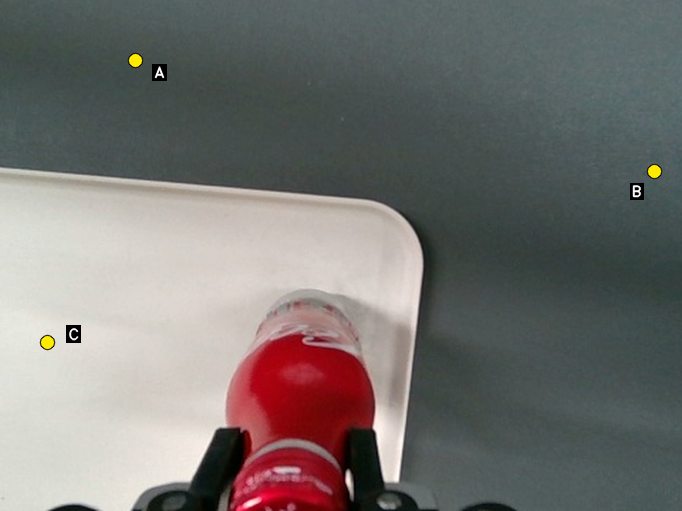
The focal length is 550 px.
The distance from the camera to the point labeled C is 328 millimetres.
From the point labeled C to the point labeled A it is 179 millimetres.
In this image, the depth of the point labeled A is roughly 321 millimetres.
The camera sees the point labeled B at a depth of 305 millimetres.
